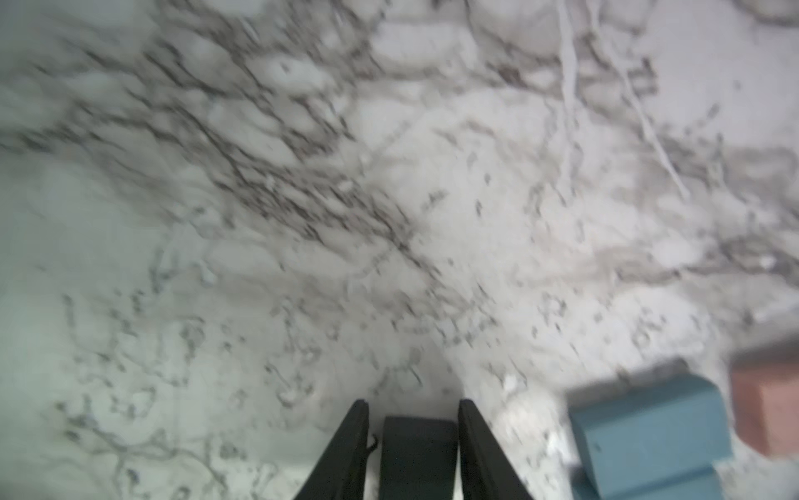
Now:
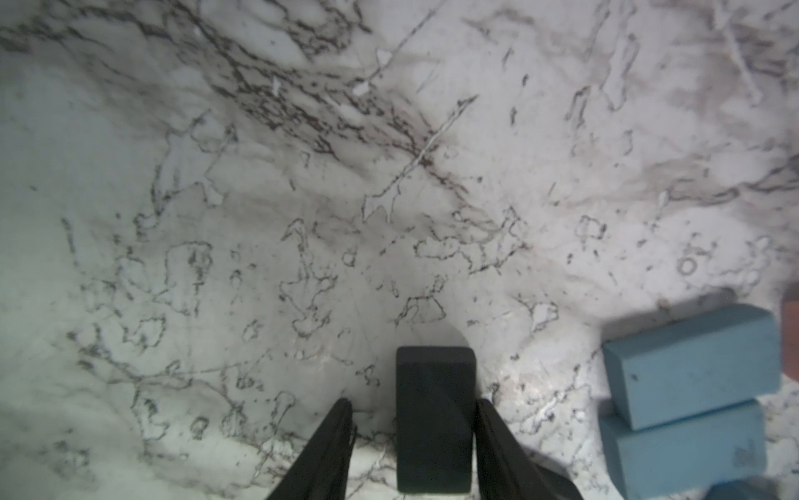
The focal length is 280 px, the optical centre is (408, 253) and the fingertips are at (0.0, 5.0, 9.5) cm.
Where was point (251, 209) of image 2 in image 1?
[243, 287]
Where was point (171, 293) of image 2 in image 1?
[162, 365]
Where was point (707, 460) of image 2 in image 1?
out of view
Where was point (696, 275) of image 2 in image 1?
[650, 347]
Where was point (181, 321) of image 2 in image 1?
[170, 391]
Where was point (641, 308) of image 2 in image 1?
[602, 378]
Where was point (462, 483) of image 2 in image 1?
out of view
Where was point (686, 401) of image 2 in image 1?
[648, 469]
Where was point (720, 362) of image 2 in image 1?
[676, 433]
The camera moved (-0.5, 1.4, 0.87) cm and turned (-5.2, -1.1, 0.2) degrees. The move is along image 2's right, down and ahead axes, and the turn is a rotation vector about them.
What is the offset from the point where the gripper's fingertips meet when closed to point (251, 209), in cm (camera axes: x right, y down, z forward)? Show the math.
Same point in image 1: (243, 287)
Lens distortion: small, but non-square pixels can throw off triangulation
Depth ≈ 8.1 cm
Right of the camera = (x − centre x) × depth ÷ focal length = (251 − 408) × 8.1 ÷ 280 = -4.5 cm
Down from the camera = (y − centre y) × depth ÷ focal length = (209 − 253) × 8.1 ÷ 280 = -1.3 cm
From the fingertips = (right, down, depth) − fingertips = (-4.5, -1.3, 8.1) − (0.0, 5.0, 9.5) = (-4.5, -6.3, -1.4) cm
Between the fingers? no
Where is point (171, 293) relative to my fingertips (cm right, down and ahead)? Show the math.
Same point in image 1: (162, 365)
Lens distortion: small, but non-square pixels can throw off triangulation
Depth ≈ 8.7 cm
Right of the camera ≈ -7.4 cm
Down from the camera ≈ 1.1 cm
From the fingertips = (right, down, depth) − fingertips = (-7.4, 1.1, 8.7) − (0.0, 5.0, 9.5) = (-7.4, -3.9, -0.8) cm
Between the fingers? no
